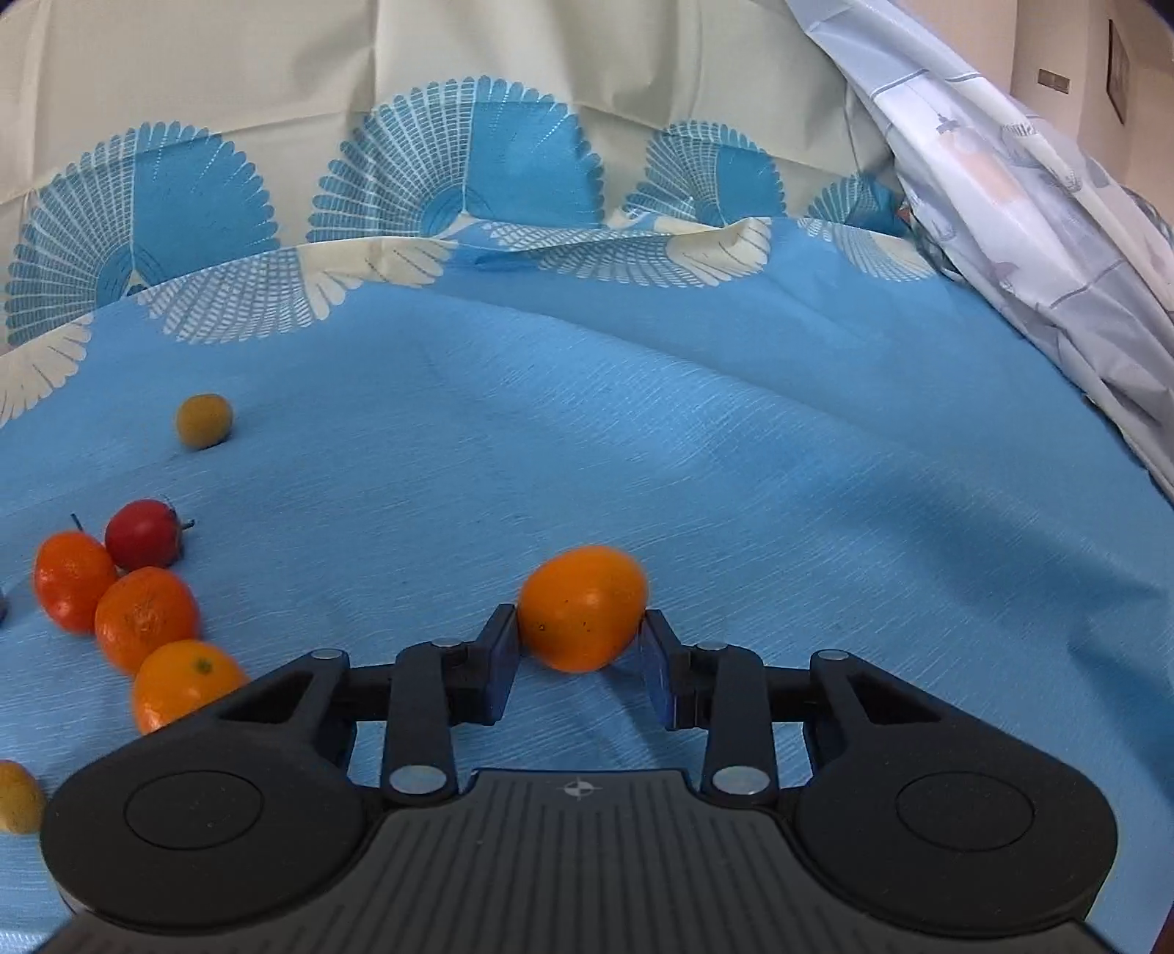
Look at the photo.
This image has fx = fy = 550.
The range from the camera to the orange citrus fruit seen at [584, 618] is 4.8 in.
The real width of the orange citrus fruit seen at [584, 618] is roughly 1.2 in.
